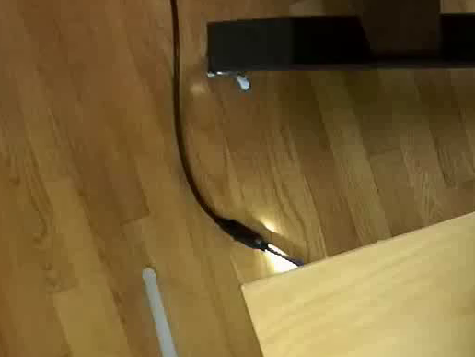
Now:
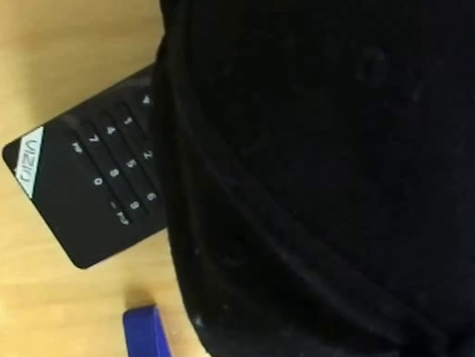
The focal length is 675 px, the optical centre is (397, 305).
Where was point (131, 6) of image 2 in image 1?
out of view
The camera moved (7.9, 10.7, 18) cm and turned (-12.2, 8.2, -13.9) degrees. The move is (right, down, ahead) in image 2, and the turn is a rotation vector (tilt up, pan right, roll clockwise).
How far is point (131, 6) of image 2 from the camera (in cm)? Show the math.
In image 1: out of view, so can't triangulate
Depth by eye ≈ 26.7 cm
